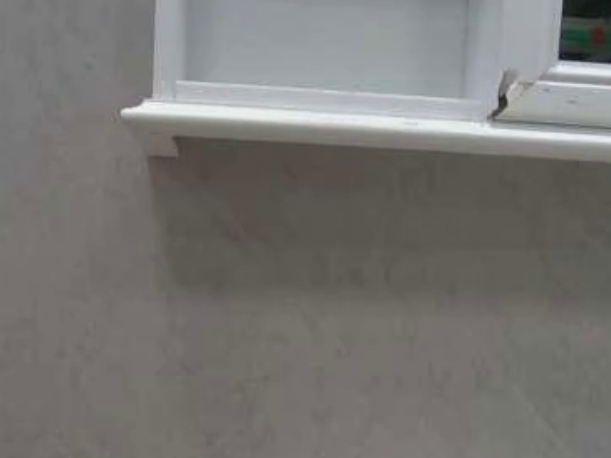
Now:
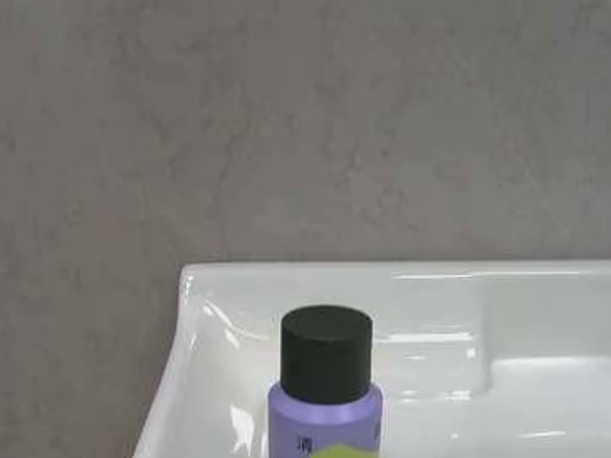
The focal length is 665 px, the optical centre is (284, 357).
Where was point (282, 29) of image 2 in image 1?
[292, 380]
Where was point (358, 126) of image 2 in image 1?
[340, 440]
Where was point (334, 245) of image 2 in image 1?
out of view
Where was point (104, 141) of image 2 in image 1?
[169, 443]
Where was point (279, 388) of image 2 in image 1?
out of view
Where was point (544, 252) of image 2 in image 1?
out of view
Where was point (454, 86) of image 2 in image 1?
[402, 417]
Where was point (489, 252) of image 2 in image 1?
out of view
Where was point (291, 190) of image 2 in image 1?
out of view
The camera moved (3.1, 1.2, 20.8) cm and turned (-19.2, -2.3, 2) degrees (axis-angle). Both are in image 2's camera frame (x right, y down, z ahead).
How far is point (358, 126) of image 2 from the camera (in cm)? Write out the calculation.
Same point in image 1: (340, 440)
Lens distortion: small
Without the rotation = (340, 440) rotated by (19.2, 2.3, -2) degrees = (367, 212)
Parallax in y = 212 − 126 = 86 px
Pixels from centre = 212 − 357 = -145 px
Depth = (focal length × move down − pixels from centre × move ahead) ÷ parallax = (665 × 1.2 − (-145) × 20.8) ÷ 86 = (798 − (-3016)) ÷ 86 = 3814 ÷ 86 = 44.3 cm
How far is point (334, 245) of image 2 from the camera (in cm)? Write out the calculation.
Same point in image 1: out of view, so can't triangulate
Depth by eye ≈ 47.1 cm
